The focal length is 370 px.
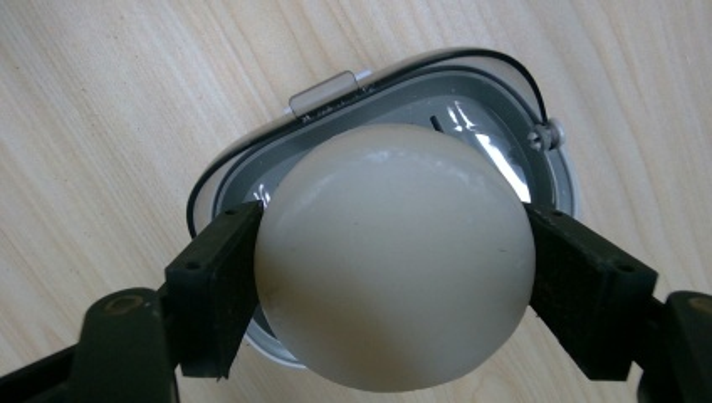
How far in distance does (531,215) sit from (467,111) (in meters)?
0.073

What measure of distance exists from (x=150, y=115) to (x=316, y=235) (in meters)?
0.129

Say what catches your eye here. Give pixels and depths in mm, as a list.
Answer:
- oval white container [506,88]: 146 mm
- cream-white egg [395,252]: 77 mm

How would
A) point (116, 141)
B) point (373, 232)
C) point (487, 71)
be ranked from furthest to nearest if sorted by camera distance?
point (116, 141), point (487, 71), point (373, 232)

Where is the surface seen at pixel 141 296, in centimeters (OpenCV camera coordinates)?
(-3.9, 1.7, 6.6)

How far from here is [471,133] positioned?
153 mm

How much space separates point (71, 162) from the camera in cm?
16.9

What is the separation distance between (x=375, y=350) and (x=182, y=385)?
0.519 feet

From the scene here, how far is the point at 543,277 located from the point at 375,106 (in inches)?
3.62

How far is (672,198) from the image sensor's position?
0.573 ft

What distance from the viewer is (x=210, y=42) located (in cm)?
15.6

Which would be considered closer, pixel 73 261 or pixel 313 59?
pixel 313 59

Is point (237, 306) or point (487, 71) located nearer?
point (237, 306)

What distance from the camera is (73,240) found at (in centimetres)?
17.7

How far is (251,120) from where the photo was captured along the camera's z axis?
0.164m

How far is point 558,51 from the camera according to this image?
0.158 metres

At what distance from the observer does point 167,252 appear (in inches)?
7.01

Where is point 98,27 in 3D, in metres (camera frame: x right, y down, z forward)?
(-0.111, -0.076, 0.157)
